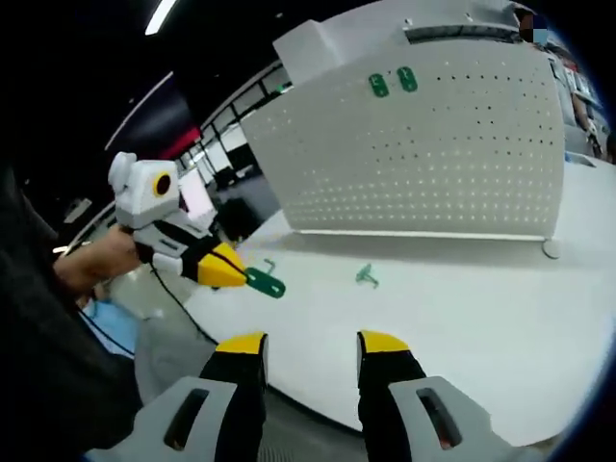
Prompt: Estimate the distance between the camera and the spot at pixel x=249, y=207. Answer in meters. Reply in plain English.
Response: Seen from the camera, the spot at pixel x=249, y=207 lies at a depth of 2.653 m.

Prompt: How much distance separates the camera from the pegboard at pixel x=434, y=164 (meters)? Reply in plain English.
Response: The pegboard at pixel x=434, y=164 lies at roughly 0.296 m from the camera.

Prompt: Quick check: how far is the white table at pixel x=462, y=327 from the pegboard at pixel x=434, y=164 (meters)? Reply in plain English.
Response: distance from the white table at pixel x=462, y=327 to the pegboard at pixel x=434, y=164 is roughly 0.272 m

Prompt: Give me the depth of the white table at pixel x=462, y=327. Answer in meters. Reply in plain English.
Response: In this image, the depth of the white table at pixel x=462, y=327 is roughly 0.211 m.

